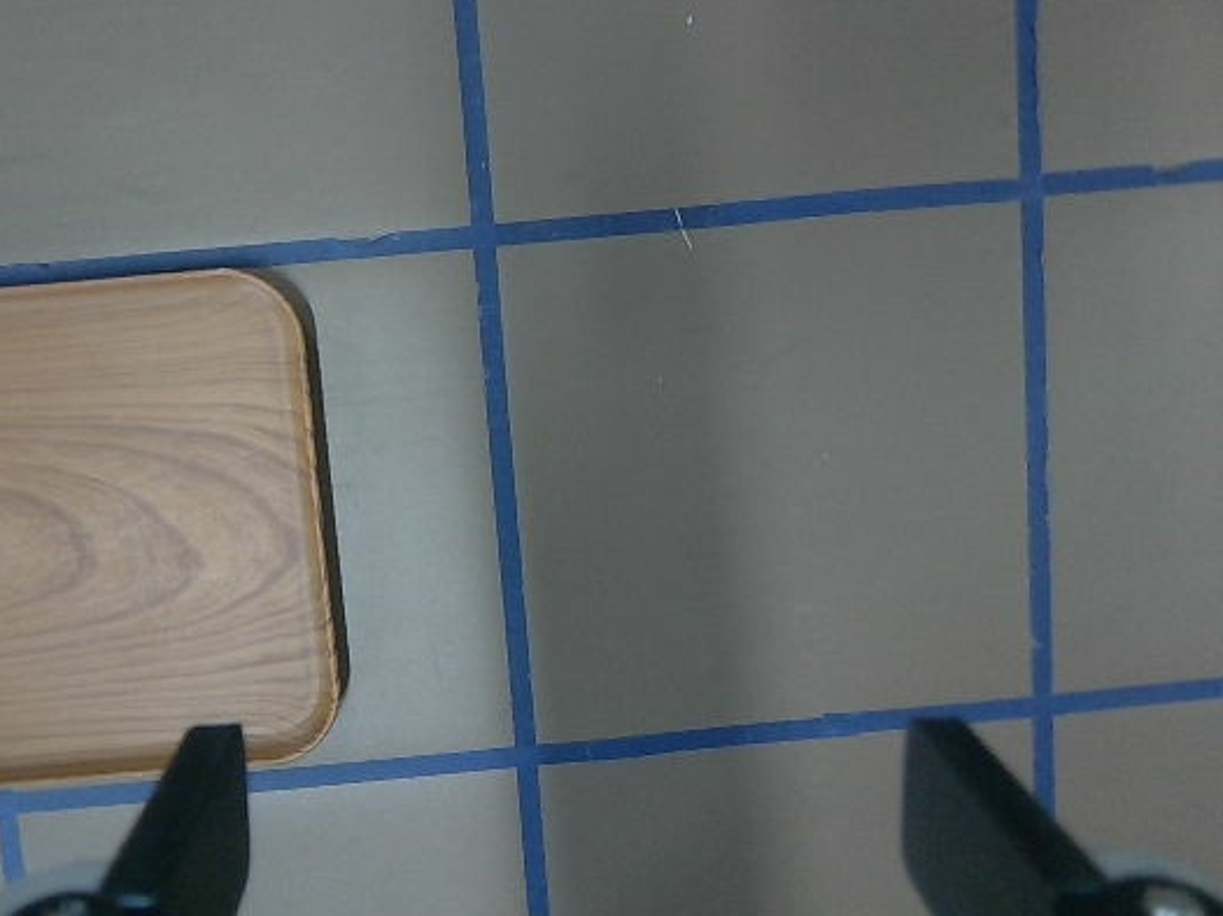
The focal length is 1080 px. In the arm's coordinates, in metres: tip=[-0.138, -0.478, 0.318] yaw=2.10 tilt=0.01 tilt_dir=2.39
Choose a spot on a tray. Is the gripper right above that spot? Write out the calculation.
Tray: at (12, 523)
Where the gripper would land: (503, 414)
Error right in the picture ≈ -0.220 m
Error up in the picture ≈ -0.047 m
Picture right, in the arm's axes = (cos(yaw), sin(yaw)) = (cos(2.10), sin(2.10)) = (-0.505, 0.863)
Picture up, in the arm's axes = (-sin(yaw), cos(yaw)) = (-0.863, -0.505)
Move = error right · picture right + error up · picture up = -0.220 · (-0.505, 0.863) + (-0.047) · (-0.863, -0.505) = (0.152, -0.166) m
Target = tip + move = (-0.138, -0.478) + (0.152, -0.166) = (0.014, -0.644) m
Length of the move = √(0.152² + (-0.166)²) = 0.225 m
Lined up (within 0.02 m)? 0.225 ≥ 0.02, so no
